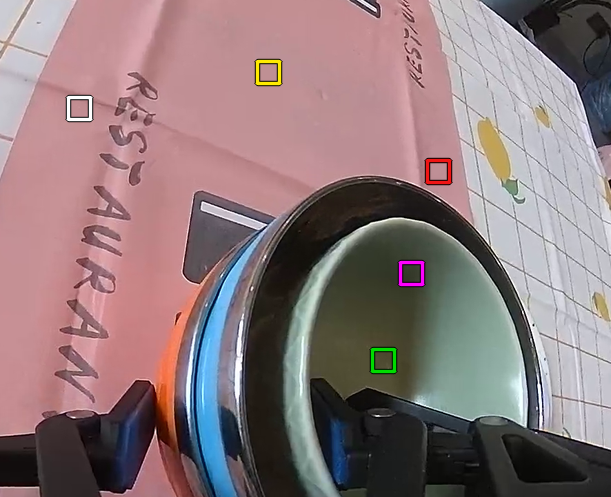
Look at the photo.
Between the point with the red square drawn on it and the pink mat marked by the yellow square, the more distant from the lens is the point with the red square drawn on it.
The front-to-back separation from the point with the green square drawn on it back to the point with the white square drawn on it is four centimetres.
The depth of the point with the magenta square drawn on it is seventeen centimetres.
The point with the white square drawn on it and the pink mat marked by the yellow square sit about twelve centimetres from each other.
